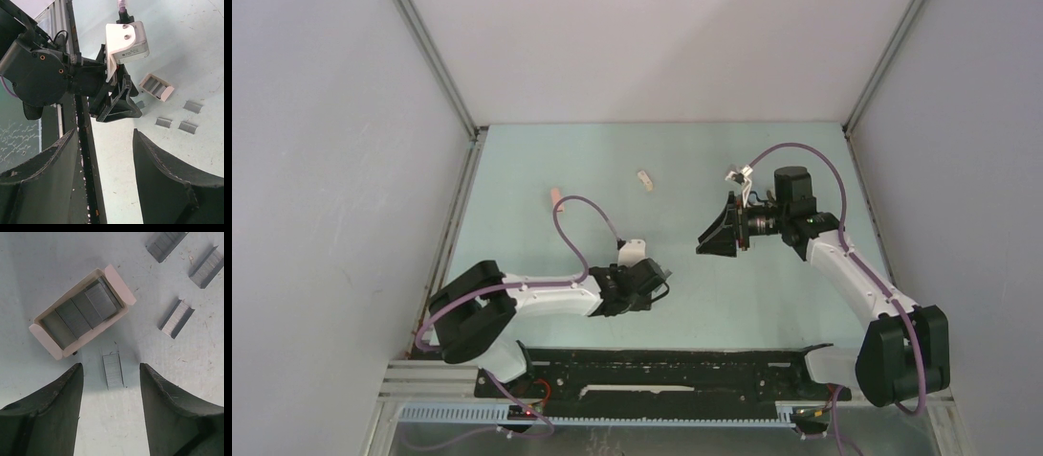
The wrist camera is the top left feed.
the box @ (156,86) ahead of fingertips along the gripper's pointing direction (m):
0.19
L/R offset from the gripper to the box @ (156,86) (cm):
right by 10
